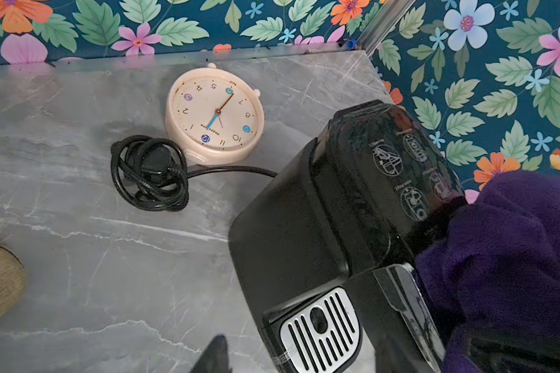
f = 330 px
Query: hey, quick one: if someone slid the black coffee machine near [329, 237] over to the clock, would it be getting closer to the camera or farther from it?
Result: farther
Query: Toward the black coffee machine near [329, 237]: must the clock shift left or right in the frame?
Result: right
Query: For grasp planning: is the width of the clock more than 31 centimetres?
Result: no
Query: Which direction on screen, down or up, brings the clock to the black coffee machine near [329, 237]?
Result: down
